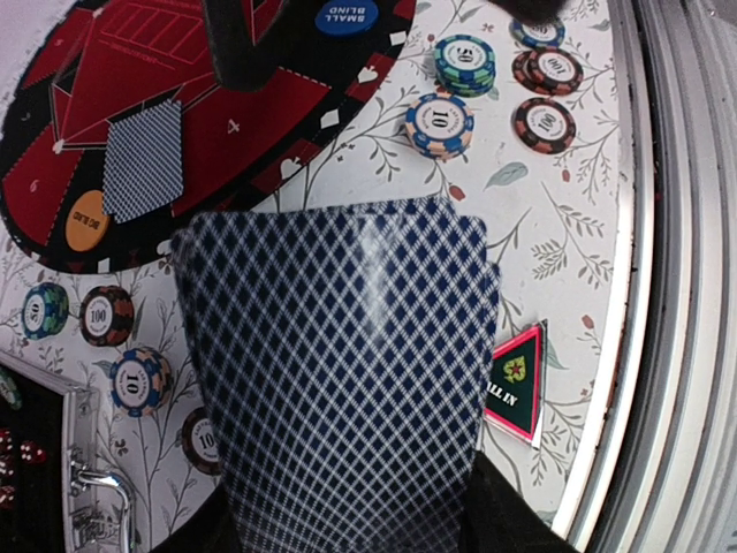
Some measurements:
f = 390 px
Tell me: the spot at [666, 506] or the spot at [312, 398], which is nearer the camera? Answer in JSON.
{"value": "spot at [312, 398]"}
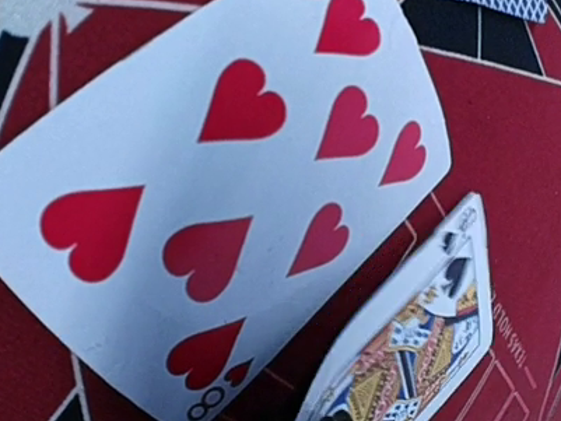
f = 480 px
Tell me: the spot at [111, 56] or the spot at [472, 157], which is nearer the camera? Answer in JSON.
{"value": "spot at [111, 56]"}
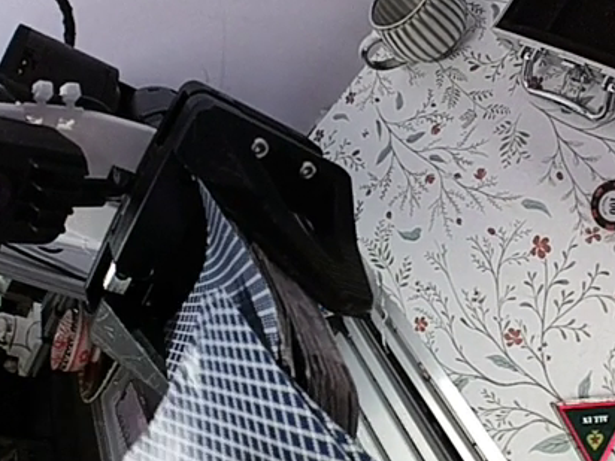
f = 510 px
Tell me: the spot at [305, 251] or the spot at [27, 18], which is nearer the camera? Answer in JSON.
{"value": "spot at [305, 251]"}
